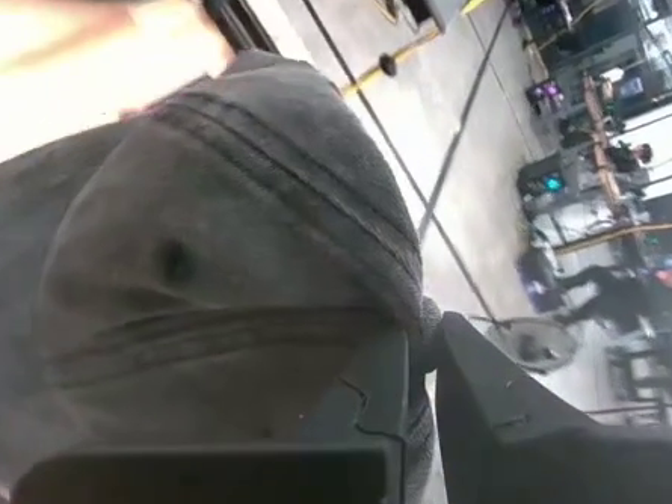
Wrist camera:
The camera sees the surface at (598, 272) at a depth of 182.1 inches.
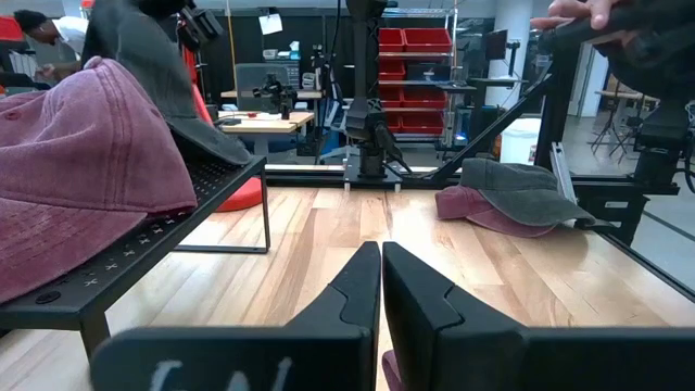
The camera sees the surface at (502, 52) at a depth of 148.2 inches.
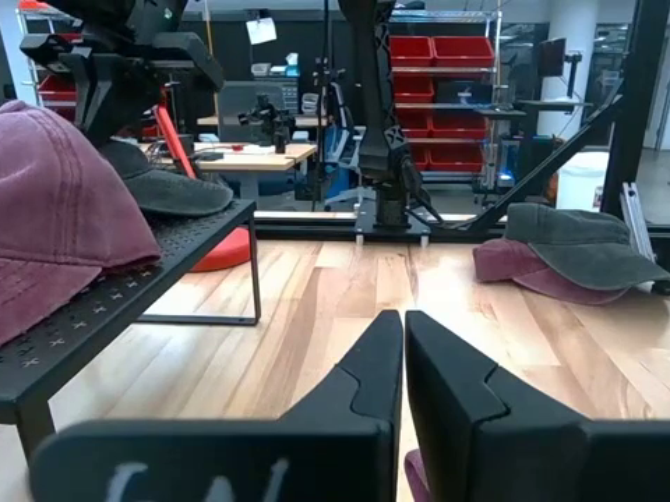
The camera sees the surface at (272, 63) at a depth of 173.6 inches.
